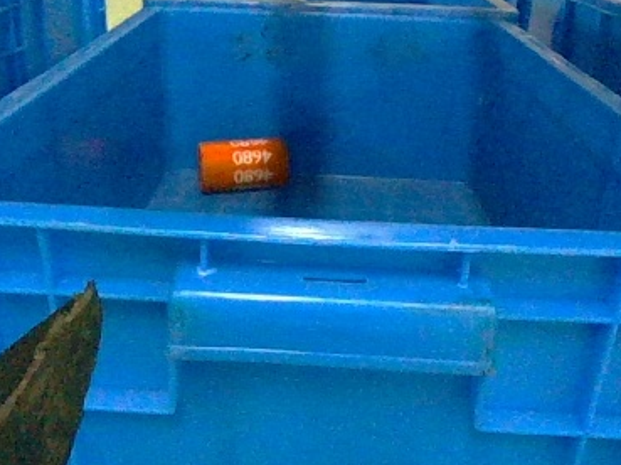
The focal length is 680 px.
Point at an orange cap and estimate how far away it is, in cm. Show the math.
Position in the image: (241, 164)
Endpoints: (198, 168), (289, 162)
Span in pixels = √((289 − 198)² + (168 − 162)²) = 91 px
True span ≈ 8.3 cm
Distance = focal length × true span ÷ span in pixels = 680 × 8.3 ÷ 91 = 62.0 cm
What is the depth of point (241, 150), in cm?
59.9
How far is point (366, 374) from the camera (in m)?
0.23
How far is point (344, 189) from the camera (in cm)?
63.1
